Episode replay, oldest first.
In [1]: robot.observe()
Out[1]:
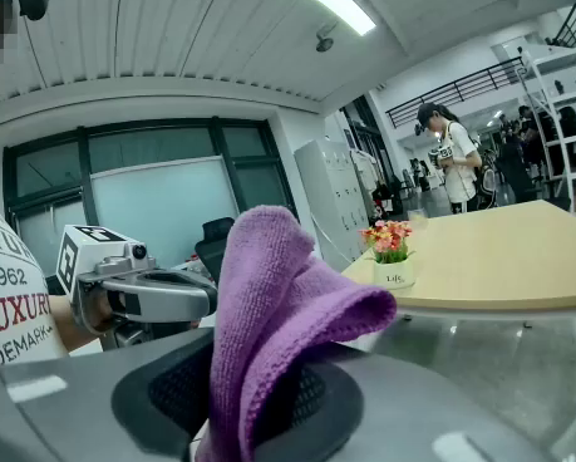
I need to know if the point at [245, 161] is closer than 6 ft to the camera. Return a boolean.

false

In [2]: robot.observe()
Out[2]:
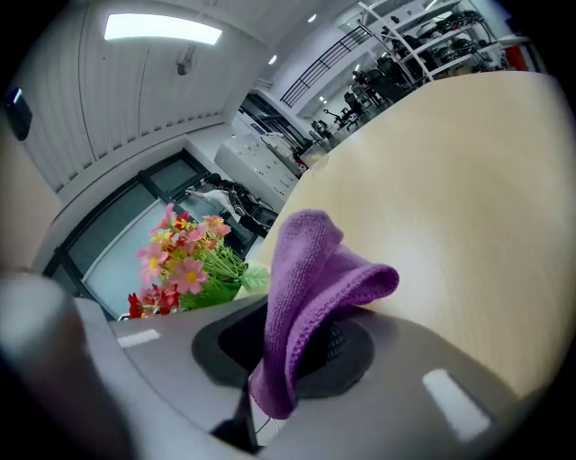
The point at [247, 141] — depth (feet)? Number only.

7.4

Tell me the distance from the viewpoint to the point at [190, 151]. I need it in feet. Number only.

7.2

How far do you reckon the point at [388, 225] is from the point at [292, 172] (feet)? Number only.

10.2

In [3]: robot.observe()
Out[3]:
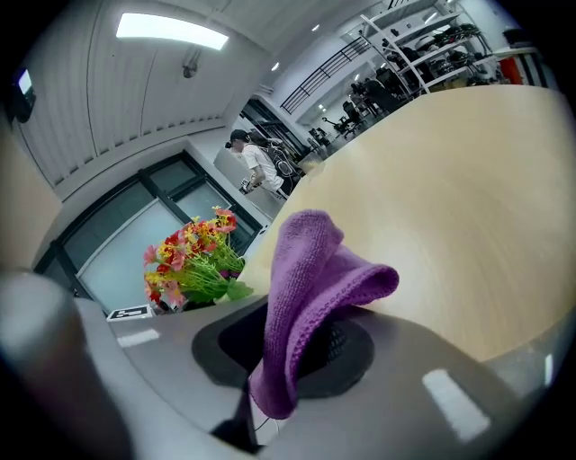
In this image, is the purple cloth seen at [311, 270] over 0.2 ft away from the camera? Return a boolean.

true

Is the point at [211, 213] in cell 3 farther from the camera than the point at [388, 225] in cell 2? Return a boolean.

true

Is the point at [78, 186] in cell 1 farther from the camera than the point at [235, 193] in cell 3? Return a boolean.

false

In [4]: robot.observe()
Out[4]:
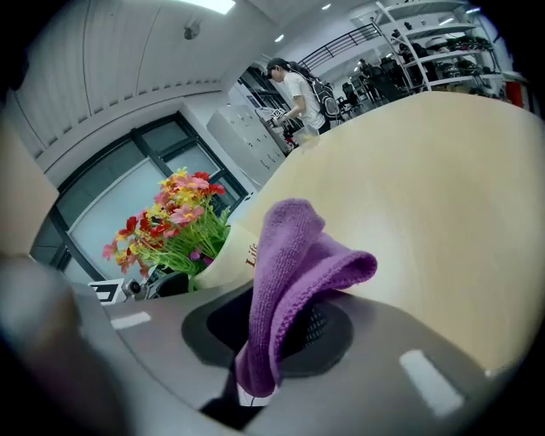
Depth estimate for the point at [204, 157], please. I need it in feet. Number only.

7.6

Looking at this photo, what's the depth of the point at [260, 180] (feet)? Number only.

7.7

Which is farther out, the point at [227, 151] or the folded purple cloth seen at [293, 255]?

point at [227, 151]

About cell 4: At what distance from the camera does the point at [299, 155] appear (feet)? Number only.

2.2

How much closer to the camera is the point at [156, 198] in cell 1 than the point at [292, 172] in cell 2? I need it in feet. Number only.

3.6

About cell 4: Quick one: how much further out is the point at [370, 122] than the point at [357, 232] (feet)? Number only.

0.8

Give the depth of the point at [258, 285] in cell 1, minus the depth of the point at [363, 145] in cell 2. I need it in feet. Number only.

-1.2

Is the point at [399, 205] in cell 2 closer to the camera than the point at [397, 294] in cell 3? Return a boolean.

false

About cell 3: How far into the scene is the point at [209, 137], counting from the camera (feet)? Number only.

8.0

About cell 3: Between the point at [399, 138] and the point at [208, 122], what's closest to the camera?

point at [399, 138]

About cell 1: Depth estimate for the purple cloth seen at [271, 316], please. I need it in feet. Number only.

0.3

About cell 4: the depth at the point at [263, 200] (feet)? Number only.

1.7

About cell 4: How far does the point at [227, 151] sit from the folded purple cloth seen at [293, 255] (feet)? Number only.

8.4

